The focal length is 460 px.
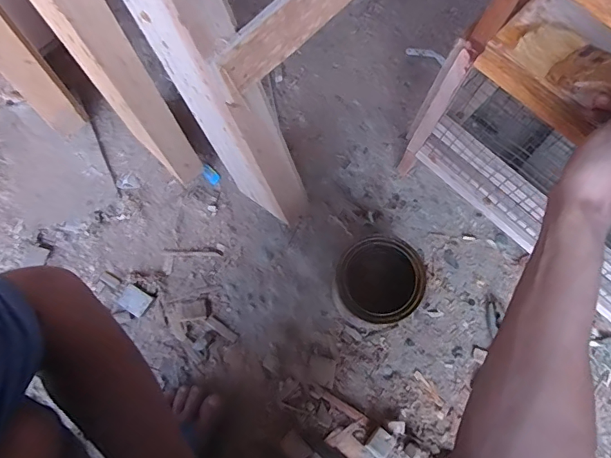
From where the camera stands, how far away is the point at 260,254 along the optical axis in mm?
709

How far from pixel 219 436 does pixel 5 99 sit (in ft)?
1.966

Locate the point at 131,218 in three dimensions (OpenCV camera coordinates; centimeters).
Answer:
(-27.3, -1.6, 72.4)

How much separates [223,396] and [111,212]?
1.079 feet

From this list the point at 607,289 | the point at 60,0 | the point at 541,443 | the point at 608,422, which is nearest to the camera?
the point at 541,443

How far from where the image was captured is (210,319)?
0.682 metres

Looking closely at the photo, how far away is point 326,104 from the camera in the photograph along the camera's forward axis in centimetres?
77.3

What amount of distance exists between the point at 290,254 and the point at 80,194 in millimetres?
336

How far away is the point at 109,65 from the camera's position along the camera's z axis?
1.584 feet

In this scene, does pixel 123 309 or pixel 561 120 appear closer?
pixel 561 120

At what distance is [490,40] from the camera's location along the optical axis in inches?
16.53

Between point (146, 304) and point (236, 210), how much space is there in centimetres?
19.3

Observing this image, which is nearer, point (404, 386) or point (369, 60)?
point (404, 386)

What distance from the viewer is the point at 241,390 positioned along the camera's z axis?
644mm

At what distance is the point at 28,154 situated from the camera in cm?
70.9

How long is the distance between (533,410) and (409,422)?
0.379 m

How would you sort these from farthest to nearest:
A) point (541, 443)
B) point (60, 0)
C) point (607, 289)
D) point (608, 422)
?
point (608, 422) > point (607, 289) > point (60, 0) > point (541, 443)

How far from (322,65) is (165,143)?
33.0 centimetres

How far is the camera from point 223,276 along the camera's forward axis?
27.65 inches

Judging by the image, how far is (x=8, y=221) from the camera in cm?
68.7

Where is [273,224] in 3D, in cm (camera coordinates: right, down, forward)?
(-5.0, -0.7, 71.9)

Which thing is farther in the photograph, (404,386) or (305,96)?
(305,96)

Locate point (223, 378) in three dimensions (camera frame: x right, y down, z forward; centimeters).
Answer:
(-11.6, 21.0, 64.9)
